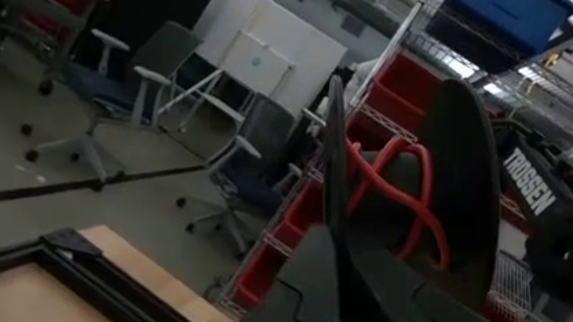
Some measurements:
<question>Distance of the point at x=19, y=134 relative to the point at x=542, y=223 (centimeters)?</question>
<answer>~309 centimeters</answer>
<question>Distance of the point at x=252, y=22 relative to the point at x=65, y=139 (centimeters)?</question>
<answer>~252 centimeters</answer>
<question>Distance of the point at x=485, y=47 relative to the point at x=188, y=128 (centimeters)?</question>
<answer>~359 centimeters</answer>
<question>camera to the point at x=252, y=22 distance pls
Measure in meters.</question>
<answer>About 4.78 meters.</answer>
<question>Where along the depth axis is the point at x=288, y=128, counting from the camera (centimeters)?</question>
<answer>Roughly 341 centimeters.</answer>
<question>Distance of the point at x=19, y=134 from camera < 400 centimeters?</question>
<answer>Yes</answer>
